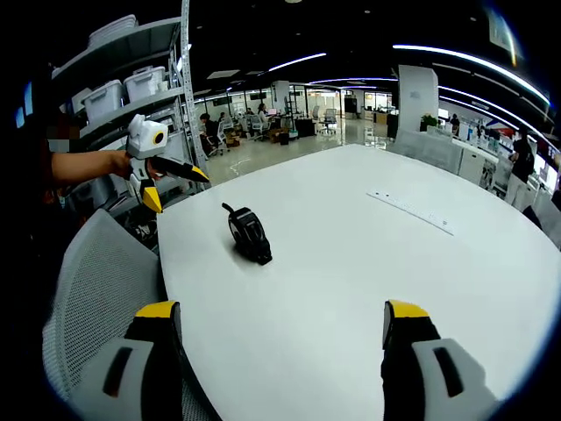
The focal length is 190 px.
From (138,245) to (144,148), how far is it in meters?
0.22

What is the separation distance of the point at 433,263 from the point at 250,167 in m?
3.36

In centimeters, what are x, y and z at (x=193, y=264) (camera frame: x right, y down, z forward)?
(-19.1, 10.1, 34.9)

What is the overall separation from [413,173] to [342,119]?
5.74m

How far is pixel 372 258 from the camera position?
32.1 cm

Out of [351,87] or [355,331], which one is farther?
[351,87]

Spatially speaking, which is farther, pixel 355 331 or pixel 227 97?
pixel 227 97

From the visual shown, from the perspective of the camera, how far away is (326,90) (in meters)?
5.10

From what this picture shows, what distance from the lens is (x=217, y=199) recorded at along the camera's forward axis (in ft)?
1.93

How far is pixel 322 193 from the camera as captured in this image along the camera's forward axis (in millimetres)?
552

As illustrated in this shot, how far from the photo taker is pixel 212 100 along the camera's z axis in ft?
16.36

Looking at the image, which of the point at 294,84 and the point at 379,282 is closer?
the point at 379,282

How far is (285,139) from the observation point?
4647 millimetres

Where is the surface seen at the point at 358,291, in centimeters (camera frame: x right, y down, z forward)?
(12.2, 12.2, 26.6)

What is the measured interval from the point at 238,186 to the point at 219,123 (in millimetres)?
4414

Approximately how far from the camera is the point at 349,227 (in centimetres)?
40.4

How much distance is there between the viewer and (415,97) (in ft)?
10.68

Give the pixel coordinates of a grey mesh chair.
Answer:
(95, 288)
